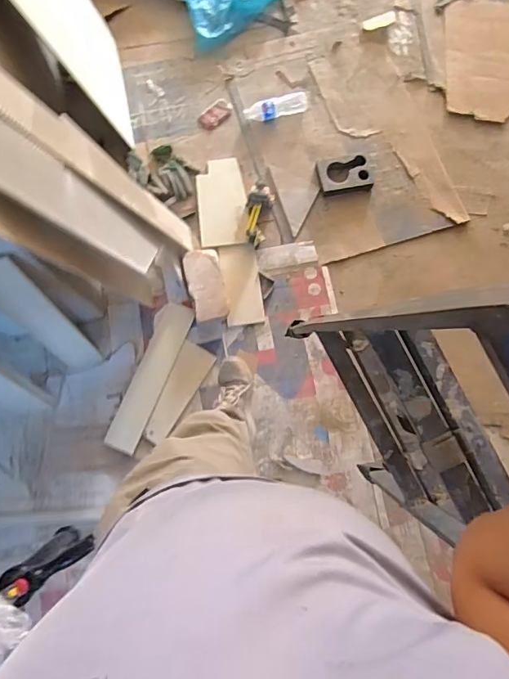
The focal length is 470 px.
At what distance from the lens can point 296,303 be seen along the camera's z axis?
154.3 centimetres

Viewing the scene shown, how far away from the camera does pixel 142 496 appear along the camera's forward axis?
59.4 cm

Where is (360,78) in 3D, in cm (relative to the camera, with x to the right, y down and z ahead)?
(39.0, -95.4, 165.4)

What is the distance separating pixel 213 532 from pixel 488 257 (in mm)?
1520

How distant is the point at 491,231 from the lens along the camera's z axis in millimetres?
1553

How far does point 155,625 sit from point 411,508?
879 millimetres

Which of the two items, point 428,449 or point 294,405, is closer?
point 428,449

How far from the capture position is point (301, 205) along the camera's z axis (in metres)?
1.574

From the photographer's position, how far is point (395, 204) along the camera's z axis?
1.577m

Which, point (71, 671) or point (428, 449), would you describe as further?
point (428, 449)

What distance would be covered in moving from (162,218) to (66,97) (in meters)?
0.661

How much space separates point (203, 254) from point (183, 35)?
2.907 ft

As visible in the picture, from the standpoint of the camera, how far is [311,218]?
1.569 metres

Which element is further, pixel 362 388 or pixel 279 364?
pixel 279 364

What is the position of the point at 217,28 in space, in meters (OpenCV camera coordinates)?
(-0.135, -1.141, 1.646)

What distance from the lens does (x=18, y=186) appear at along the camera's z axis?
31.61 inches

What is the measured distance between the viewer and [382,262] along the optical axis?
1.590 meters

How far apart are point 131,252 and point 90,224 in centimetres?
17.3

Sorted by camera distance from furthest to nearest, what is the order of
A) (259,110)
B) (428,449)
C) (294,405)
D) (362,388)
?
1. (259,110)
2. (294,405)
3. (362,388)
4. (428,449)

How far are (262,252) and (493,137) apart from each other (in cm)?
94.9

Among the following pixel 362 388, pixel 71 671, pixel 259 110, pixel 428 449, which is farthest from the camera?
pixel 259 110

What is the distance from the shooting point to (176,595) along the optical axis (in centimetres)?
24.7

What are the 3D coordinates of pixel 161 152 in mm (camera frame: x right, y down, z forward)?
(-324, -652, 1601)
